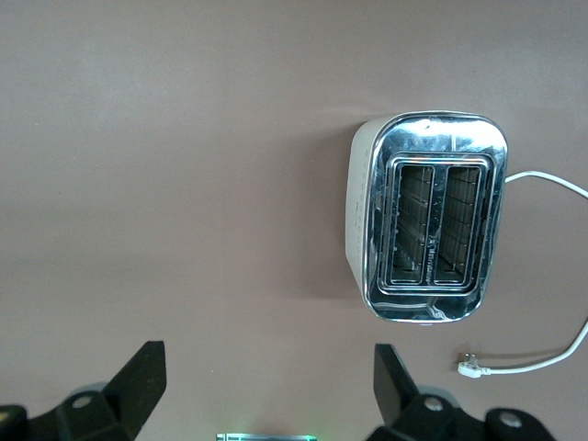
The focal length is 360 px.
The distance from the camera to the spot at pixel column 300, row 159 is 561 mm.
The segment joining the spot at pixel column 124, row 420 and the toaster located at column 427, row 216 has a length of 361 mm.
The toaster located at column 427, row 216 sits 404 mm from the camera.
